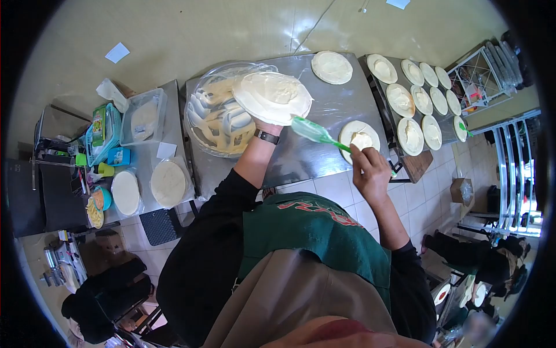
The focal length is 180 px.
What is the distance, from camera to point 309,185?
1422mm

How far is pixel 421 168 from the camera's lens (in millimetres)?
936

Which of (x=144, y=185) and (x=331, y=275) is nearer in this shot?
(x=331, y=275)

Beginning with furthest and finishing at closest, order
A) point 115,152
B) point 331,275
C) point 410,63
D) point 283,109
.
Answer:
point 410,63 > point 115,152 > point 283,109 > point 331,275

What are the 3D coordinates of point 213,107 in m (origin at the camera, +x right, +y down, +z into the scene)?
(-0.277, -0.276, 0.701)

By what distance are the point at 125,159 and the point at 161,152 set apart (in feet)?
0.733

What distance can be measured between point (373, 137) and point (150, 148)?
101.5cm

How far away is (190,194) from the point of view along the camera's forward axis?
629 mm

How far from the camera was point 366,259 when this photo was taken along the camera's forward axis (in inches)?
8.06

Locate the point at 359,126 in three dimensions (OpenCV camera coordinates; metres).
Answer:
(0.347, -0.193, 0.682)

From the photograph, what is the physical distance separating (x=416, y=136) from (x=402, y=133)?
8.7cm

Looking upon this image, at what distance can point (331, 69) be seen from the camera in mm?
708

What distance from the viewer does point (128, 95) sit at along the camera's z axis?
595 mm

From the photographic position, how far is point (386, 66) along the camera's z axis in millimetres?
704

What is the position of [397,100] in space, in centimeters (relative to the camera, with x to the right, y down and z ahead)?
(60.7, -36.3, 69.8)

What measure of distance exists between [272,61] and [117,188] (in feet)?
3.251

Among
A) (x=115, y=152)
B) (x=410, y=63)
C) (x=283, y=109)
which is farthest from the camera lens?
(x=410, y=63)

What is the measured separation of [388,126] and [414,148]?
0.361m

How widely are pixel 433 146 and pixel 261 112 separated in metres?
0.955

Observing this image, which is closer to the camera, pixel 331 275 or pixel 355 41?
pixel 331 275

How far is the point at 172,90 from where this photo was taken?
67.0cm

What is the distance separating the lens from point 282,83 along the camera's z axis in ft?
1.347
